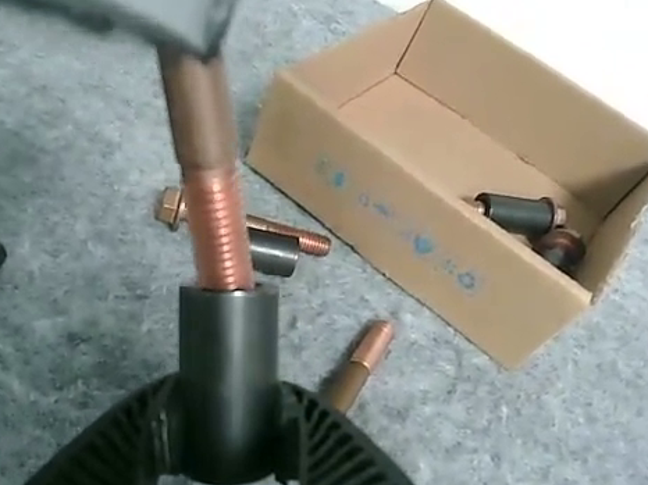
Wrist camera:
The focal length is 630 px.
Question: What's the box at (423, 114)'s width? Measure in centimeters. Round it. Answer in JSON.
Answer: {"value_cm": 15}

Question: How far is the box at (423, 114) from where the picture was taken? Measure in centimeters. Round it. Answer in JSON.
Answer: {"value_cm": 36}

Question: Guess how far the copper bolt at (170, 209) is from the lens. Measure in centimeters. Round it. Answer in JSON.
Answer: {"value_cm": 25}

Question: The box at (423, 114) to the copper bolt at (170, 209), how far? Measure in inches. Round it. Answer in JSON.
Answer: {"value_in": 7}

